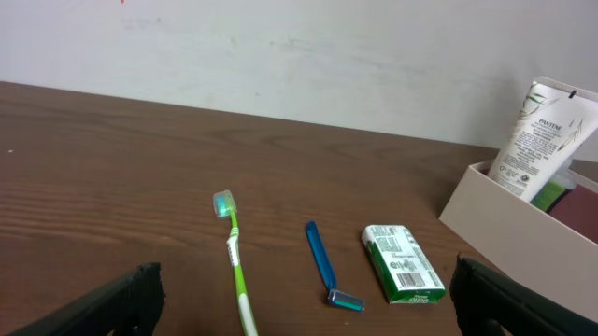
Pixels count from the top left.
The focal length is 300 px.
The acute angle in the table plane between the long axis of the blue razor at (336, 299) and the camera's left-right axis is 65°.
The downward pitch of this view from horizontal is 31°.
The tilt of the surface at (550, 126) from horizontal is 89°.
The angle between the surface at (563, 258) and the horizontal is 87°.
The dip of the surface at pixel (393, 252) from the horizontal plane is 1°.
